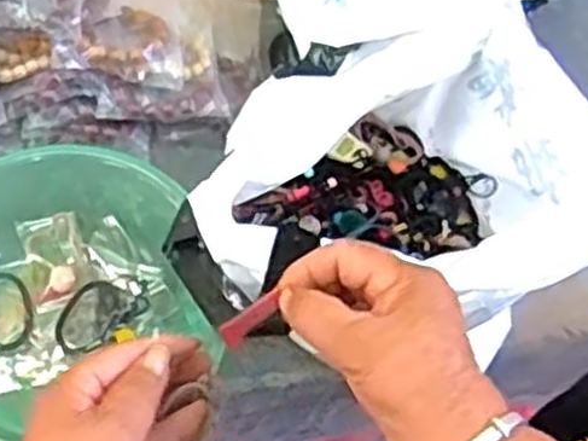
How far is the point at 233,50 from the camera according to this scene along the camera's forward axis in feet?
2.713

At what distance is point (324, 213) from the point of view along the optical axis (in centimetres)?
71.9

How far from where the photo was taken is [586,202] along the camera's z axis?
63.3 cm

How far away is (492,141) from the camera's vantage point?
0.696 meters

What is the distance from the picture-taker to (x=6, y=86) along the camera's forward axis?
2.364 ft

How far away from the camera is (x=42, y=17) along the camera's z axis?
2.260 feet

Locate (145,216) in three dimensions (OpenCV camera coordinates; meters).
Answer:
(-0.124, -0.004, 0.713)

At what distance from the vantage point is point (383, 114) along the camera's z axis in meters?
0.809

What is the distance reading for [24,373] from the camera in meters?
0.644

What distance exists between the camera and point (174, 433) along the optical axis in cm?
45.1
